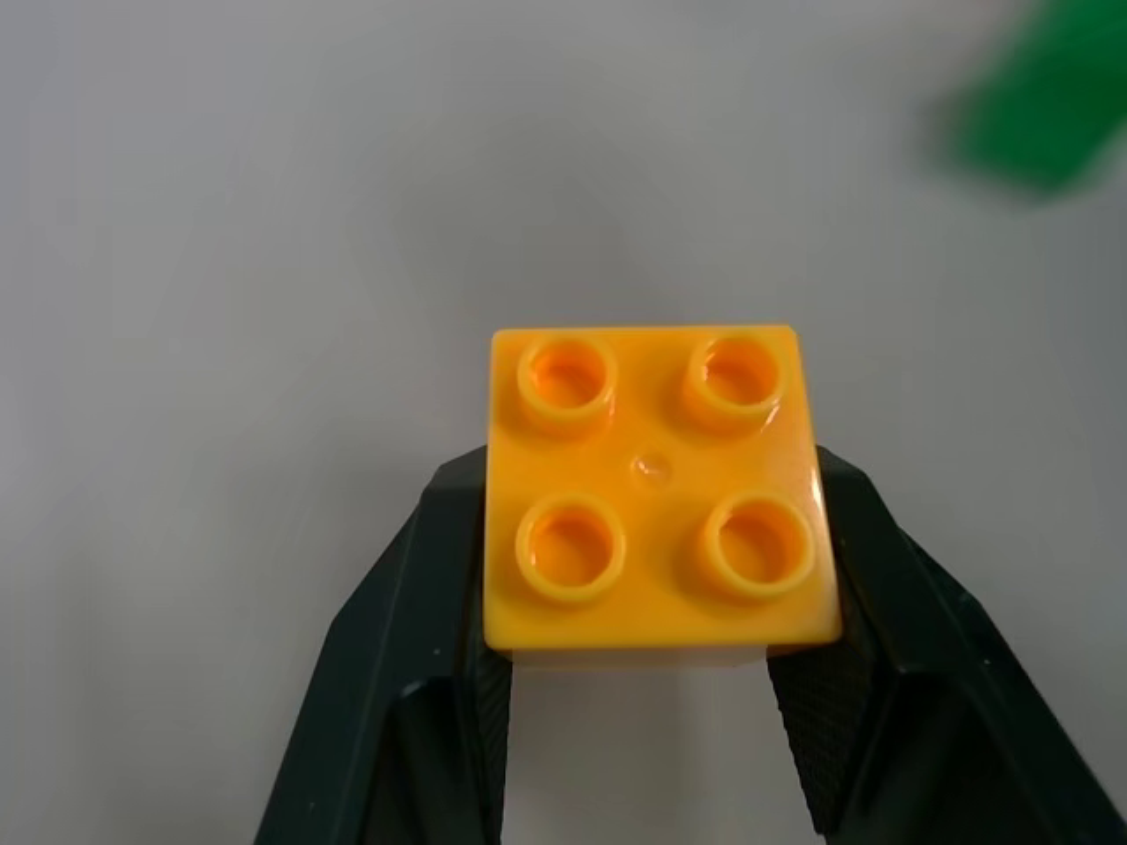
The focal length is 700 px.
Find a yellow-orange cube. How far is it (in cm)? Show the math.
Position in the image: (654, 490)
Endpoints: (486, 494), (819, 481)
Span in the image = √((819 − 486)² + (494 − 481)²) = 333 px
True span ≈ 3.4 cm
Distance from the camera = focal length × true span ÷ span in the image = 700 × 3.4 ÷ 333 = 7.1 cm
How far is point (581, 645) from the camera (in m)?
0.07
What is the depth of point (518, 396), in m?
0.07
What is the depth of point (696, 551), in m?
0.07
